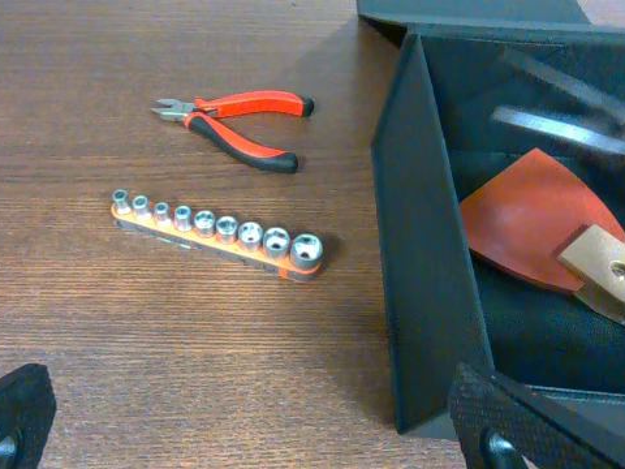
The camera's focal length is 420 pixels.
depth from camera for the orange-and-black handle at pixel (267, 158)
Give it in m.
0.263 metres
how far sideways is the orange-and-black handle at pixel (267, 158) from the tool tip
Give it in m.
right 0.008 metres
